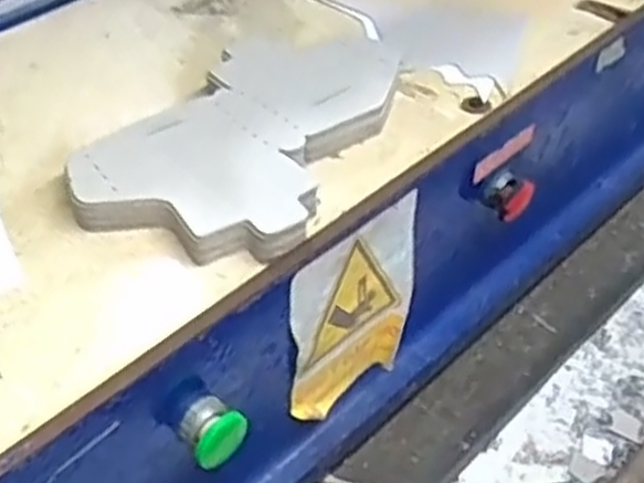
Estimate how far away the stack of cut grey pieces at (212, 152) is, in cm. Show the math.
Edges: (92, 230), (375, 40)
Real size ≈ 26.1 cm
Apparent size = sqrt((375 - 92)^2 + (230 - 40)^2) = 341 px
Focal length ≈ 850 px
Distance from the camera = focal length * real size / apparent size = 850 * 26.1 / 341 = 65.1 cm
